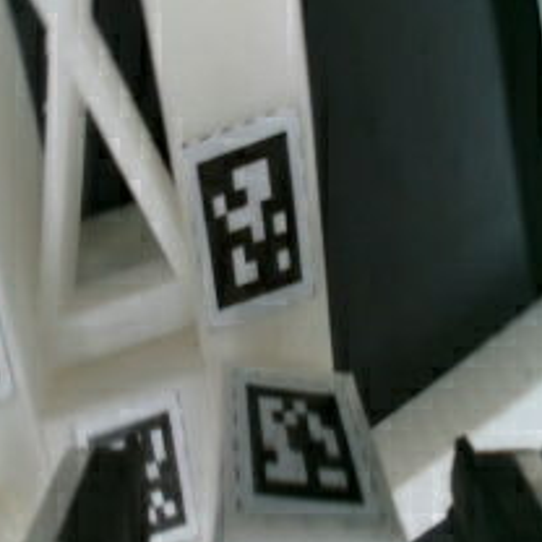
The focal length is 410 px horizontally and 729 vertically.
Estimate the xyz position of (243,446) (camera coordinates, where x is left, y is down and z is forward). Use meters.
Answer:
(0.005, 0.019, 0.080)

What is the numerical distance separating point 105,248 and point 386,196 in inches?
5.06

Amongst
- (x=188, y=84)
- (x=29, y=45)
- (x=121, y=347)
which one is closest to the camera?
(x=188, y=84)

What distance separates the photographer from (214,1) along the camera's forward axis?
8.3 centimetres

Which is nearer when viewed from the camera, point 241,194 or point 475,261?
point 241,194

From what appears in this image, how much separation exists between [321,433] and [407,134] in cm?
13.1

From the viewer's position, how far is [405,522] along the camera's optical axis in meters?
0.203

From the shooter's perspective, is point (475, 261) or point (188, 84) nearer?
point (188, 84)

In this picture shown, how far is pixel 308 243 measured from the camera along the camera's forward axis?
0.095 m

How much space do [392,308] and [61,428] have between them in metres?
0.158

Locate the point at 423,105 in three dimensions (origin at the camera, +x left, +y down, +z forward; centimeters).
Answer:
(-7.0, -4.3, 18.9)

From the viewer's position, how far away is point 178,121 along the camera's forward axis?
0.088 metres

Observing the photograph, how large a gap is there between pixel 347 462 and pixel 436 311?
151 millimetres

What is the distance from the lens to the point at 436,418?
0.211 metres

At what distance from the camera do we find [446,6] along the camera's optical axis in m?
0.181

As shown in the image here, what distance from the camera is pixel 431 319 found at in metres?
0.214

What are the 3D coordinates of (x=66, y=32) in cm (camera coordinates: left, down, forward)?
(4.6, -3.0, 9.2)

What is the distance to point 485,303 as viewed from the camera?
0.704 feet

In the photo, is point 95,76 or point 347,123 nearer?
point 95,76

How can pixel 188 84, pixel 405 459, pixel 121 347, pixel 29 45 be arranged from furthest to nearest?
1. pixel 405 459
2. pixel 29 45
3. pixel 121 347
4. pixel 188 84

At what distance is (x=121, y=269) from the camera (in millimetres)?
115

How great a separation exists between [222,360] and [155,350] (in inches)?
0.75

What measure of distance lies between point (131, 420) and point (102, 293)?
21 mm
